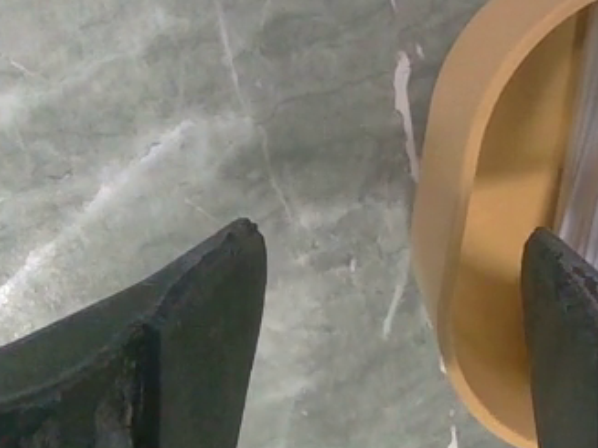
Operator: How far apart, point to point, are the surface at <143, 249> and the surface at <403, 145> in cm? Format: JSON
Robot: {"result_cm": 6.2}
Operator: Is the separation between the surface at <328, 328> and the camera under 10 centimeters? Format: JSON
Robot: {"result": false}
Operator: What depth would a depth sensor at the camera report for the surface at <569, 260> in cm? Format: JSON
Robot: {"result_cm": 11.5}
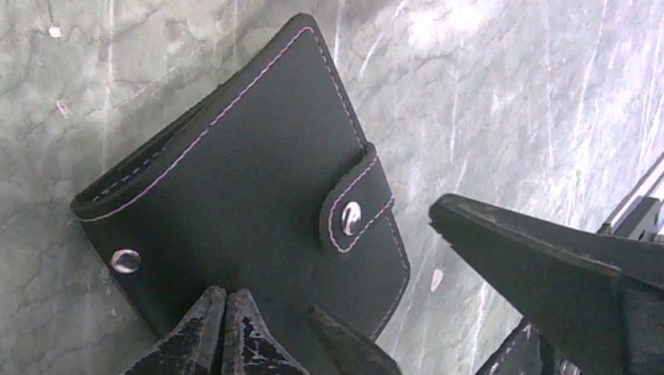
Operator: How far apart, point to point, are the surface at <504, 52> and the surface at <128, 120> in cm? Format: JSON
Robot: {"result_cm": 18.9}
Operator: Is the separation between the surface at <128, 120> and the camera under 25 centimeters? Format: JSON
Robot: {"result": true}
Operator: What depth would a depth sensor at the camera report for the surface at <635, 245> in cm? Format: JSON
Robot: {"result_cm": 13.3}
